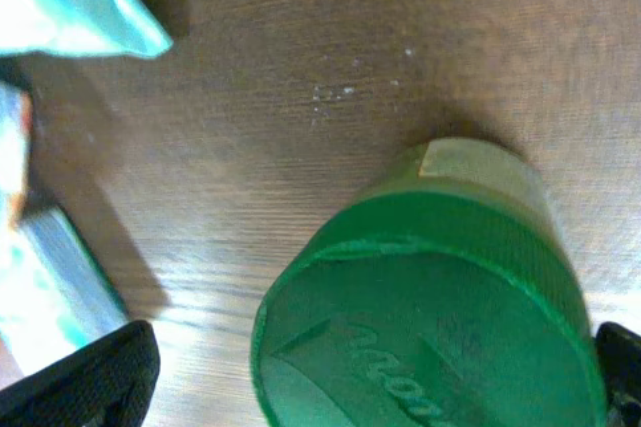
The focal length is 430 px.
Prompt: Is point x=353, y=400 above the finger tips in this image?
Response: No.

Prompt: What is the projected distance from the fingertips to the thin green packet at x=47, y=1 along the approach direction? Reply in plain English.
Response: Along where the gripper points, the separation between its tips and the thin green packet at x=47, y=1 is 7.6 centimetres.

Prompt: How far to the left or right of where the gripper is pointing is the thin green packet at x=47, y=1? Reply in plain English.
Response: I need to move sideways to line up with the thin green packet at x=47, y=1, and the move is 10.3 centimetres to the left.

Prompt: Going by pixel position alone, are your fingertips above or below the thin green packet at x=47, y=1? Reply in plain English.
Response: In the frame, the fingertips are below the thin green packet at x=47, y=1.

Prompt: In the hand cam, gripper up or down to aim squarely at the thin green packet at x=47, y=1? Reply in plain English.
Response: As shown by the wrist cam, the gripper reaches the thin green packet at x=47, y=1 in aim by moving up.

